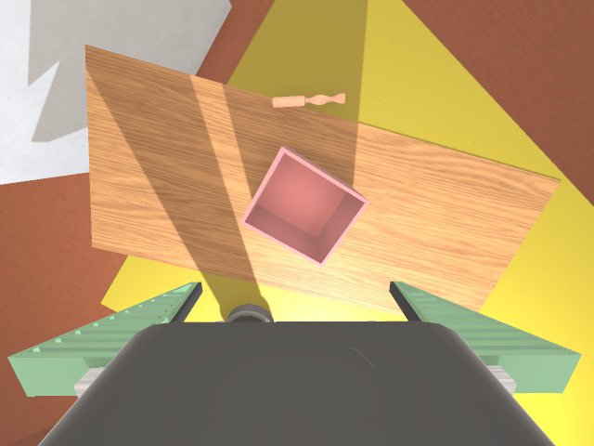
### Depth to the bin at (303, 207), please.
14.2 in

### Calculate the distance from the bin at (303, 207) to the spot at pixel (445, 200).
8.6 in

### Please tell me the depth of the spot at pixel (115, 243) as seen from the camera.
15.2 in

